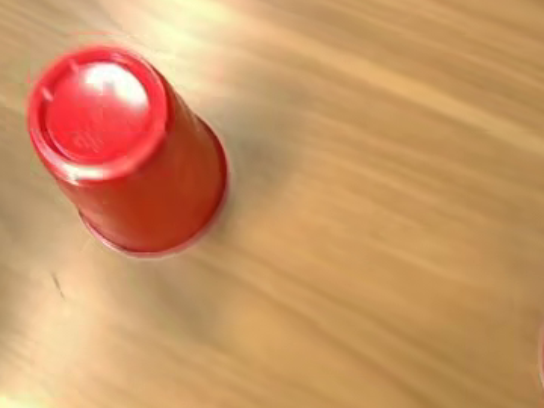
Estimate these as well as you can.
The depth at the surface at [213, 306] is 34.3 cm.
Going straight from the surface at [395, 392] to the surface at [73, 345] covers 18.7 cm.
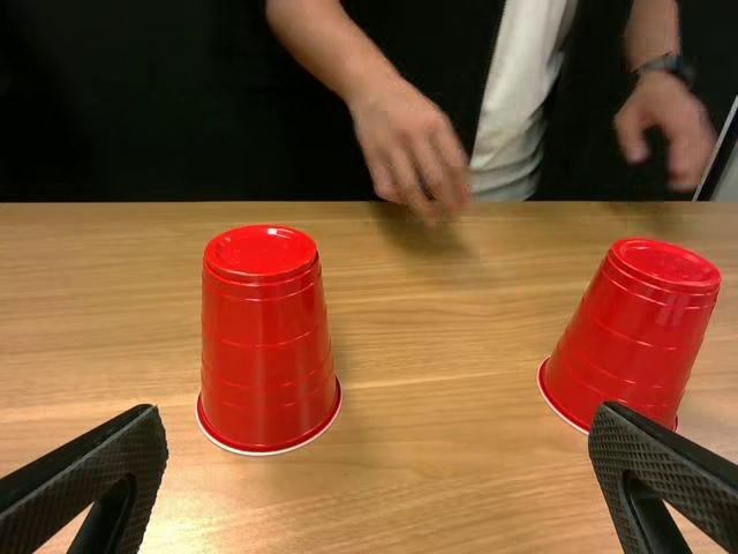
The depth at the surface at [212, 293] is 23.6 cm.
Going straight from the surface at [332, 403] to the surface at [555, 358] covers 16.3 cm.
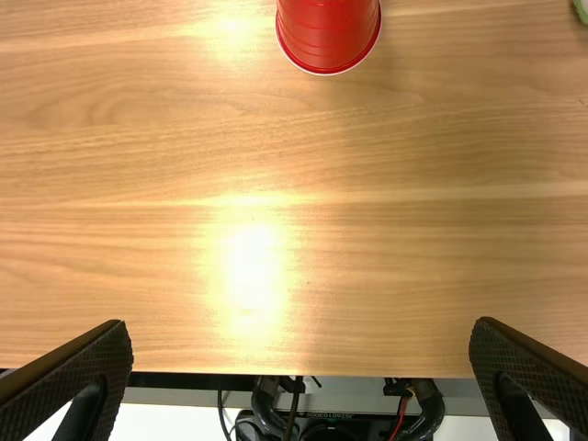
The depth at the surface at [158, 211] is 35.7 cm.
Going straight from the surface at [84, 107] to the surface at [244, 336] covers 28.0 cm.
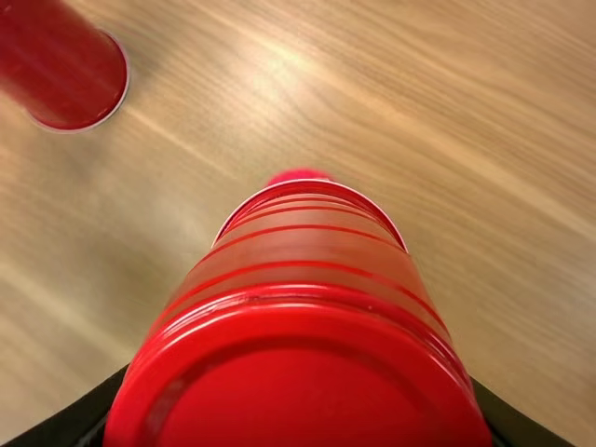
The depth at the surface at [50, 106] is 26.6 cm.
Going straight from the surface at [527, 21] to the surface at [432, 22] covers 7.6 cm.
